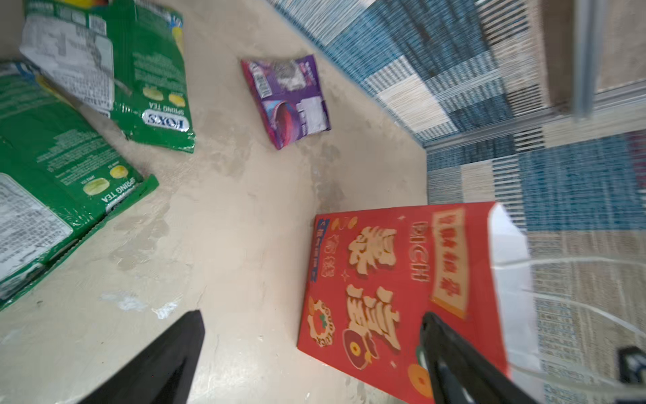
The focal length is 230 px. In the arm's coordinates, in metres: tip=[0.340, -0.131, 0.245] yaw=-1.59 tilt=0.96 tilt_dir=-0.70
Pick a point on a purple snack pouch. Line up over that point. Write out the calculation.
Purple snack pouch: pixel (283, 81)
Spot straight below the gripper: (173, 279)
Error right in the picture ≈ 0.118 m
Error up in the picture ≈ 0.277 m
Picture right, in the arm's axes = (cos(yaw), sin(yaw)) = (cos(-1.59), sin(-1.59)) = (-0.019, -1.000)
Picture up, in the arm's axes = (-sin(yaw), cos(yaw)) = (1.000, -0.019)
Move = error right × picture right + error up × picture up = 0.118 × (-0.019, -1.000) + 0.277 × (1.000, -0.019) = (0.275, -0.123) m
Goal = tip + move = (0.340, -0.131) + (0.275, -0.123) = (0.615, -0.254) m
Length of the move = √(0.275² + (-0.123)²) = 0.301 m
Lined up before the move (within 0.02 m)? 0.301 ≥ 0.02, so no
